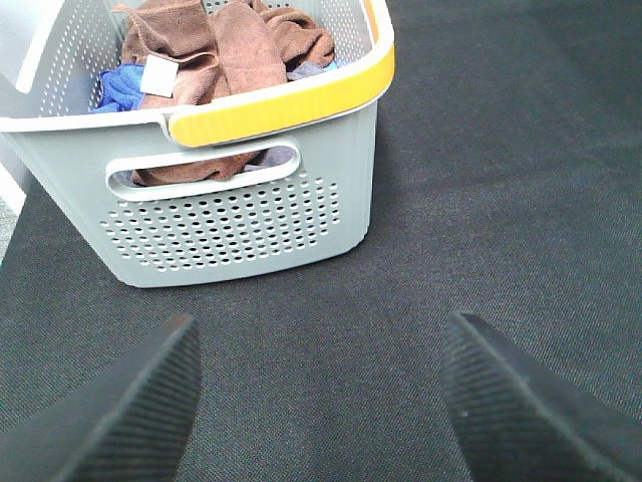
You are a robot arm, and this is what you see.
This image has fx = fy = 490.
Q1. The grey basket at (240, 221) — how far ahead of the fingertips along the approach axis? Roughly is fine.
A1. About 240 millimetres.

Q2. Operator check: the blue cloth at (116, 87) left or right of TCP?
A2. Left.

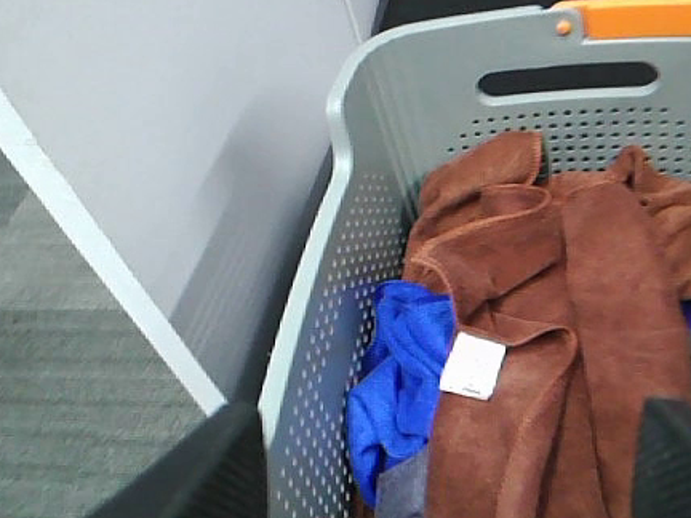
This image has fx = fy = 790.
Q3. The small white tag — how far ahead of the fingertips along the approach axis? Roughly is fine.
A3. About 255 millimetres.

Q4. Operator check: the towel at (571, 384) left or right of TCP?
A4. Right.

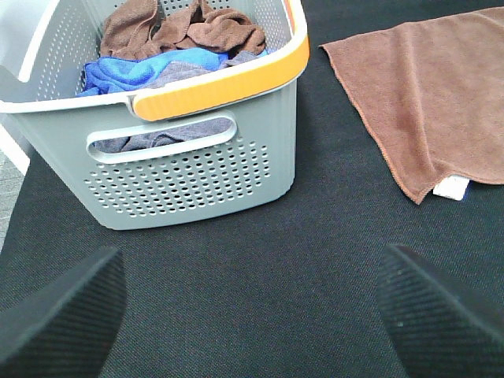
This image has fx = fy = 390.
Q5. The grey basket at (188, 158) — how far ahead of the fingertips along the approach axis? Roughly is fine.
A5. About 228 millimetres.

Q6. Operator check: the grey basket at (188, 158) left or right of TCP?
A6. Left.

